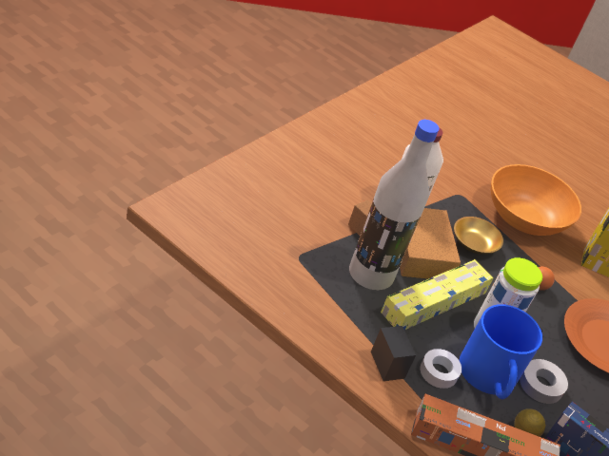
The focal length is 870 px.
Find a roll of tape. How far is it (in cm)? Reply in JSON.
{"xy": [439, 376], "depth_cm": 126.6}
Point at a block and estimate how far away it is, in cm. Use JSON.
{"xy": [393, 353], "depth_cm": 123.0}
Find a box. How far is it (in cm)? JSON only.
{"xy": [431, 247], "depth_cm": 142.7}
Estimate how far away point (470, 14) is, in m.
3.991
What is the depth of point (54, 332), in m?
2.345
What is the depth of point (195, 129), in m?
3.106
